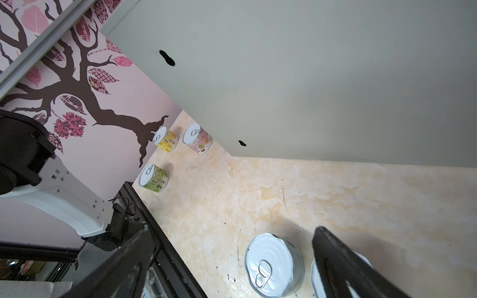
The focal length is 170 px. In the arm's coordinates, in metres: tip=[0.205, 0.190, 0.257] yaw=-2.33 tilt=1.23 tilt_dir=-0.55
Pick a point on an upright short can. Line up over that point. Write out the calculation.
Upright short can: at (273, 263)
Going straight down, the gripper lands at: (314, 271)
Error right in the picture ≈ -0.042 m
Error up in the picture ≈ 0.007 m
Picture right, in the arm's axes = (cos(yaw), sin(yaw)) = (cos(-2.33), sin(-2.33)) = (-0.688, -0.725)
Picture up, in the arm's axes = (-sin(yaw), cos(yaw)) = (0.725, -0.688)
Move = error right · picture right + error up · picture up = -0.042 · (-0.688, -0.725) + 0.007 · (0.725, -0.688) = (0.034, 0.026) m
New position = tip + move = (0.205, 0.190) + (0.034, 0.026) = (0.239, 0.216) m
Distance to move = √(0.034² + 0.026²) = 0.043 m
Lined up before moving (within 0.02 m)? 0.043 ≥ 0.02, so no
